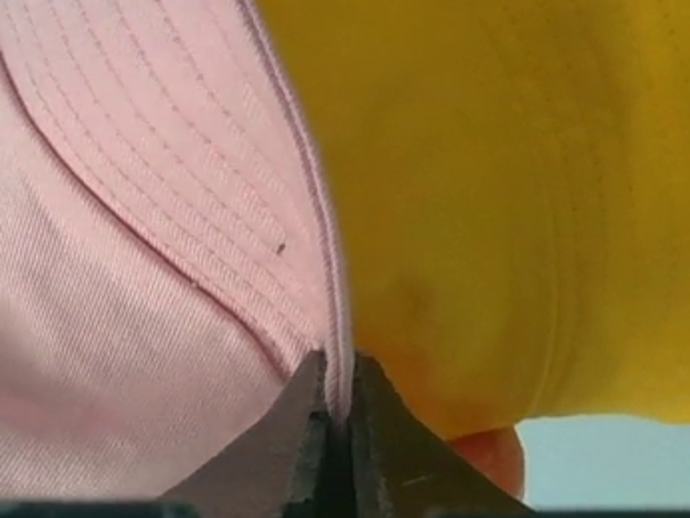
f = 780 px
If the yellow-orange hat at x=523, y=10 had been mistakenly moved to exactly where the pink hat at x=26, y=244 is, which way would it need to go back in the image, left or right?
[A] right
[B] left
A
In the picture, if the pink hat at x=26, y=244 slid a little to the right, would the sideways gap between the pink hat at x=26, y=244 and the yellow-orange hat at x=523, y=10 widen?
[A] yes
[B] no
B
